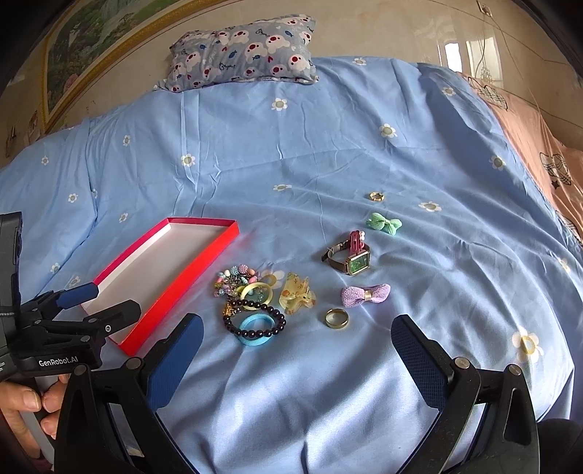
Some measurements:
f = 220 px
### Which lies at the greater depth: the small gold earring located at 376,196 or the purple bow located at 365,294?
The small gold earring

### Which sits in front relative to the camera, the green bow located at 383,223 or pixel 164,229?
The green bow located at 383,223

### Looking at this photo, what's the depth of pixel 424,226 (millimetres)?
About 299 millimetres

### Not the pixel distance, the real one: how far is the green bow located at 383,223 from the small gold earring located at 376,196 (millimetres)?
About 149 millimetres

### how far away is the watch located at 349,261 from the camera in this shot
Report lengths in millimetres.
About 261 millimetres

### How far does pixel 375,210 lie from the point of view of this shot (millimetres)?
About 357 millimetres

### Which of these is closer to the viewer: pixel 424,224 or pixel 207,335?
Pixel 207,335

